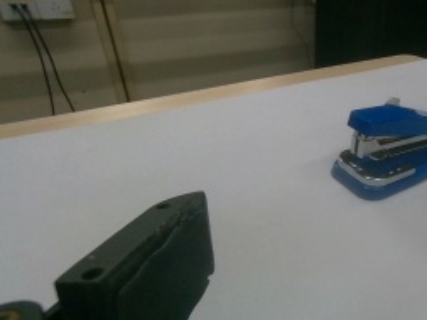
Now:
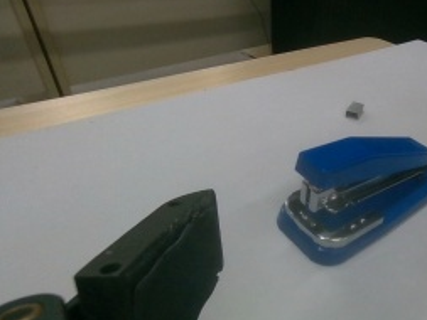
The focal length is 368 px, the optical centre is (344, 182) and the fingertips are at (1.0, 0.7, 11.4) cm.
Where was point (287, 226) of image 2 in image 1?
[339, 175]
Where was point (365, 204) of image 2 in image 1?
[401, 157]
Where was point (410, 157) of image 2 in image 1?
out of view
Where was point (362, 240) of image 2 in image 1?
[398, 184]
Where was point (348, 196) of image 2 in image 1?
[387, 150]
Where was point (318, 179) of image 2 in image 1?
[364, 128]
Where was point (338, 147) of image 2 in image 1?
[380, 109]
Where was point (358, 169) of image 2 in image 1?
[396, 124]
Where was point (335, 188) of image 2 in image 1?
[378, 140]
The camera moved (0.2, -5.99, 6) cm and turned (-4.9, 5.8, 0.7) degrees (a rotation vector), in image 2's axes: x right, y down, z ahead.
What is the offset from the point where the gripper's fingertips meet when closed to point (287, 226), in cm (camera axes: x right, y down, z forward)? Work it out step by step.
Same point in image 1: (339, 175)
Lens distortion: small
With the camera's turn undone = (339, 175) rotated by (4.9, -5.8, -0.7) degrees = (301, 144)
Shift in y = 144 - 226 = -82 px
Pixels from centre = 144 - 182 = -38 px
Depth = (focal length * move down - pixels from centre * move ahead) / shift = (368 * (-5.99) - (-38) * 6) / (-82) = (-2204.32 - (-228)) / (-82) = -1976.32 / (-82) = 24.1 cm
Right of the camera = (x - centre x) * depth / focal length = (287 - 344) * 24.1 / 368 = -3.7 cm
Down from the camera = (y - centre y) * depth / focal length = (226 - 182) * 24.1 / 368 = 2.9 cm
From the fingertips = (right, down, depth) - fingertips = (-3.7, 2.9, 24.1) - (1.0, 0.7, 11.4) = (-4.7, 2.2, 12.7) cm
Between the fingers? no
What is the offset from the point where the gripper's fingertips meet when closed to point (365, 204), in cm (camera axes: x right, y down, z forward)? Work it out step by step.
Same point in image 1: (401, 157)
Lens distortion: small
With the camera's turn undone = (401, 157) rotated by (4.9, -5.8, -0.7) degrees = (363, 125)
Shift in y = 125 - 204 = -79 px
Pixels from centre = 125 - 182 = -57 px
Depth = (focal length * move down - pixels from centre * move ahead) / shift = (368 * (-5.99) - (-57) * 6) / (-79) = (-2204.32 - (-342)) / (-79) = -1862.32 / (-79) = 23.6 cm
Right of the camera = (x - centre x) * depth / focal length = (365 - 344) * 23.6 / 368 = 1.3 cm
Down from the camera = (y - centre y) * depth / focal length = (204 - 182) * 23.6 / 368 = 1.4 cm
From the fingertips = (right, down, depth) - fingertips = (1.3, 1.4, 23.6) - (1.0, 0.7, 11.4) = (0.3, 0.7, 12.2) cm
Between the fingers? no
